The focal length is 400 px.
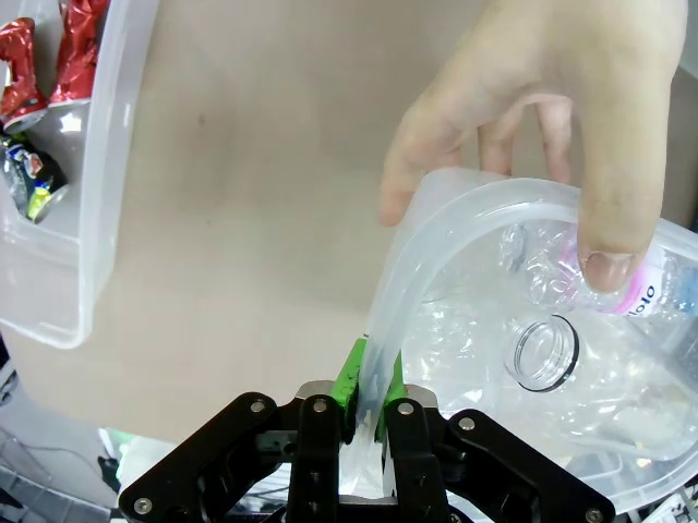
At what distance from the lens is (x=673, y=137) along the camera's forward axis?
0.993 ft

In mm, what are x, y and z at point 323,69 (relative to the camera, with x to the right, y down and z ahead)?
(-20, -153, 279)

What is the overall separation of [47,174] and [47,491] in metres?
3.271

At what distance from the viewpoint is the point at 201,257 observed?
0.349m

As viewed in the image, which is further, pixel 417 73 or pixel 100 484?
pixel 100 484

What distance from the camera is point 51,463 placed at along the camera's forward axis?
1.913 meters

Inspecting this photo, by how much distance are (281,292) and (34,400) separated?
46.7 centimetres

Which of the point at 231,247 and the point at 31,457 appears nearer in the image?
the point at 231,247

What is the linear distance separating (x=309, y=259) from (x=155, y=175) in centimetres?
15.8

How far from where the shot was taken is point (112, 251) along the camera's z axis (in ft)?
1.120

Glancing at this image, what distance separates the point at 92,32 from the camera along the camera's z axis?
0.715ft

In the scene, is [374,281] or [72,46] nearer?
[72,46]

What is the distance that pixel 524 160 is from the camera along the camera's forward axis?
1.043ft

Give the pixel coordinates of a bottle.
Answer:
(567, 360)

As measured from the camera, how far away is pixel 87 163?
0.703 ft

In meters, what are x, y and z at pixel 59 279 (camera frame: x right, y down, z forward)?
(-0.315, 0.013, 0.349)

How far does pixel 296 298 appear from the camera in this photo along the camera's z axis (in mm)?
373

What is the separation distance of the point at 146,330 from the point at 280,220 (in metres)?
0.200
